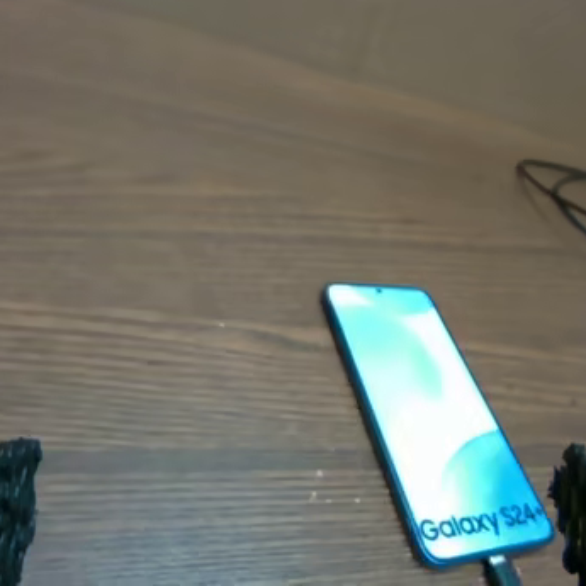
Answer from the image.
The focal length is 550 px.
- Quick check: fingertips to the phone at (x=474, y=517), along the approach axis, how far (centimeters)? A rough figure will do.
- The phone at (x=474, y=517) is 10 cm ahead.
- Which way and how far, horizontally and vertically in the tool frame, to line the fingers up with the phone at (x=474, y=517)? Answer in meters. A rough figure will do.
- It's 0.08 m right and 0.13 m down.
